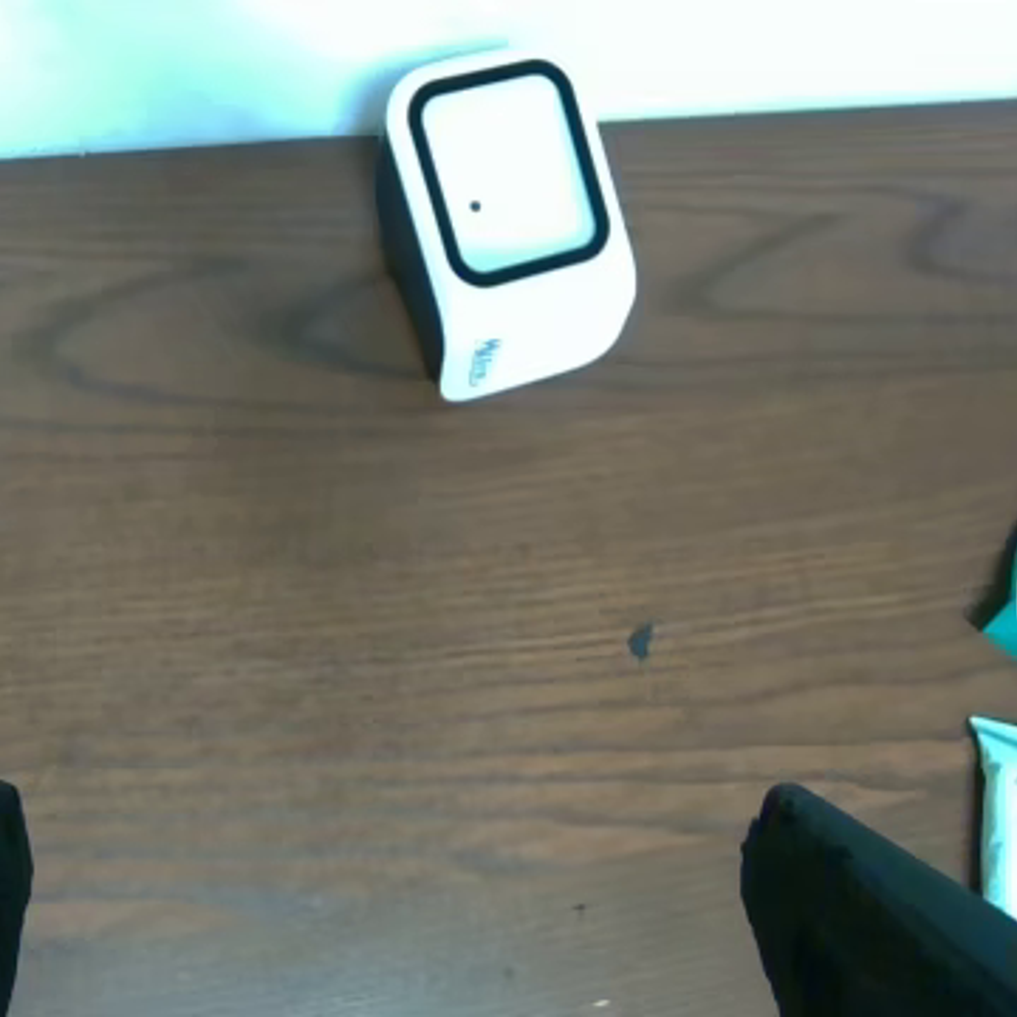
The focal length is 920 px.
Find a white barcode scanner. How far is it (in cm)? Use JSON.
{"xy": [501, 216], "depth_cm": 37.1}
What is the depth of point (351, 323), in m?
0.43
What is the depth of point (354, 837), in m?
0.36
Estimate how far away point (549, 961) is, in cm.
35.8
